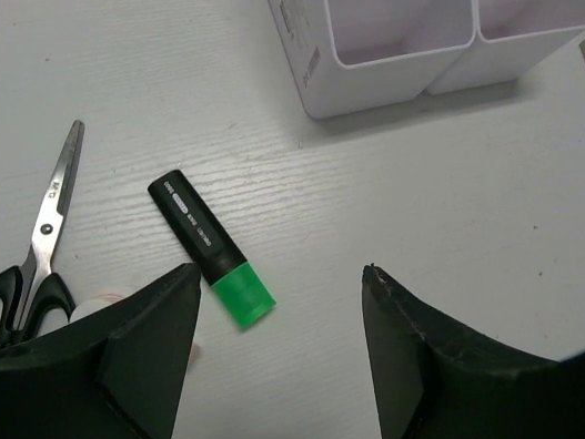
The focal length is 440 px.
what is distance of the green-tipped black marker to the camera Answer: ~261 mm.
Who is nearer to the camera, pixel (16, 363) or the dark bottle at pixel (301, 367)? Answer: I can't tell, because I don't see any dark bottle.
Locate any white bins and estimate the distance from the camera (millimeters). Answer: (309, 55), 270 mm
